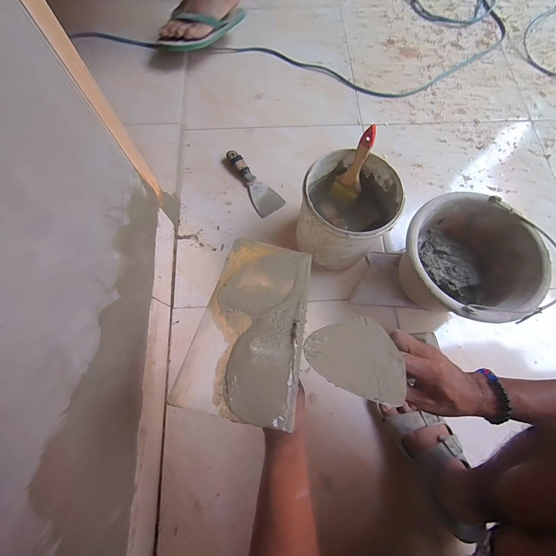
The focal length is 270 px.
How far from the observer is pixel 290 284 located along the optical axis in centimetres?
26.6

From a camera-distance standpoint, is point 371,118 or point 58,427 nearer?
point 58,427

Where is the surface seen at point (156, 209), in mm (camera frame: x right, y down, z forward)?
(-245, -137, 553)

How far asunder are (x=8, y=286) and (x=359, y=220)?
0.527 metres

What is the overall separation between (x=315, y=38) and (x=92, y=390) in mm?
1057

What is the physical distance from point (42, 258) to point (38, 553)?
275 mm

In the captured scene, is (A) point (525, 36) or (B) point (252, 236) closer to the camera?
(B) point (252, 236)

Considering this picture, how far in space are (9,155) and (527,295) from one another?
0.729m

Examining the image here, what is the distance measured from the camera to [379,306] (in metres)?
0.613

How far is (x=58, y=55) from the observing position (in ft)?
1.000

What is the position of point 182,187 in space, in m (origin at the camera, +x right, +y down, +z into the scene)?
(-0.239, -0.225, 0.685)

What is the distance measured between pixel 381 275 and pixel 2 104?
2.098ft

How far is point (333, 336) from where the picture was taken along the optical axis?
0.850 ft

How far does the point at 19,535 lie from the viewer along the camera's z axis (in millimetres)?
239

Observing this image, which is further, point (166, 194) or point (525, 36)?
point (525, 36)

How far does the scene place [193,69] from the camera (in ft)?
2.576

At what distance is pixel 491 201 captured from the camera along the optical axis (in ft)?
1.689

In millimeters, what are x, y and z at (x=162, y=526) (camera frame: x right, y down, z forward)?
(-204, 437, 483)

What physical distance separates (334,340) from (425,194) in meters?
0.612

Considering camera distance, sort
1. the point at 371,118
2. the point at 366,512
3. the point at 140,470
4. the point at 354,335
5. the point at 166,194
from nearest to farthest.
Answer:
the point at 354,335 → the point at 140,470 → the point at 366,512 → the point at 166,194 → the point at 371,118

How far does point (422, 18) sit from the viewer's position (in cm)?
86.6

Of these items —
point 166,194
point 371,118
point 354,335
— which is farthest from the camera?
point 371,118

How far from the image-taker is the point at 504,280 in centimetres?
53.6
